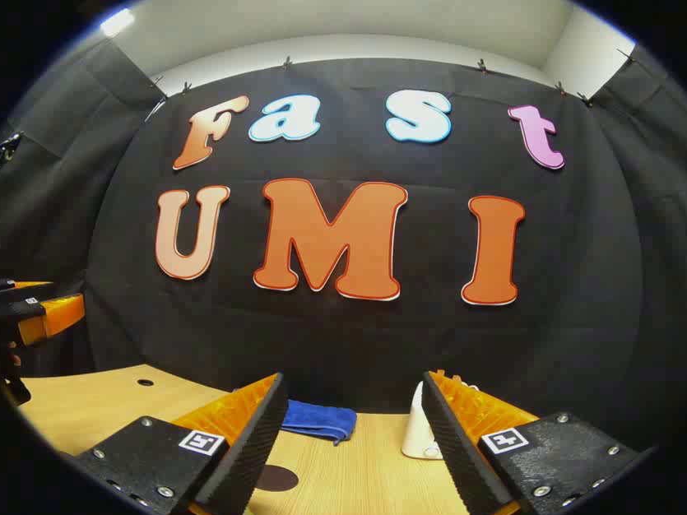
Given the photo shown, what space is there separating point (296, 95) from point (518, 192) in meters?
0.787

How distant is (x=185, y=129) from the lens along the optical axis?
0.751 meters

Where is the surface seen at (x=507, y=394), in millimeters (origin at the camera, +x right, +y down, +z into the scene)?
(428, 408, 505)

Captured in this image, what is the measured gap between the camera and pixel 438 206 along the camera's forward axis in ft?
1.947

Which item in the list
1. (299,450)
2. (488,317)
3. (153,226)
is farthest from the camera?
(153,226)

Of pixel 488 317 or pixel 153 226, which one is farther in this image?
pixel 153 226

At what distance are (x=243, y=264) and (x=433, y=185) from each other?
521mm

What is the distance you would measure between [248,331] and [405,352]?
1.262 ft

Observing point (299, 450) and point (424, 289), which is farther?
point (424, 289)

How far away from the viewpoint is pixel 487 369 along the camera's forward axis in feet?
1.718

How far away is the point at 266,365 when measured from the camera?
59.2cm

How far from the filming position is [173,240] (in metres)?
0.644

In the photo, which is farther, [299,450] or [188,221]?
[188,221]

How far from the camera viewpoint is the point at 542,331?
1.678 ft

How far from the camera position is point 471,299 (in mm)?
547

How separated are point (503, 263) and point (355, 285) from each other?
36.3 centimetres

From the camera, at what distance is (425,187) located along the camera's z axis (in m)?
0.606

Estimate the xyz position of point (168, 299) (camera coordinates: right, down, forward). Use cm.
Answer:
(-50.0, 13.0, 62.2)

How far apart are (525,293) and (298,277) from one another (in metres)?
0.558

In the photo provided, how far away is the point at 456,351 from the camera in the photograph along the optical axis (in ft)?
1.778

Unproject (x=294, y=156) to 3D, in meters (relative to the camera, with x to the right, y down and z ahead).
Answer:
(-0.137, -0.315, 0.670)

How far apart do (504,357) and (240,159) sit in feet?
3.089

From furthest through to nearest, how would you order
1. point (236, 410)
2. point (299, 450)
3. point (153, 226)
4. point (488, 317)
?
point (153, 226)
point (488, 317)
point (299, 450)
point (236, 410)
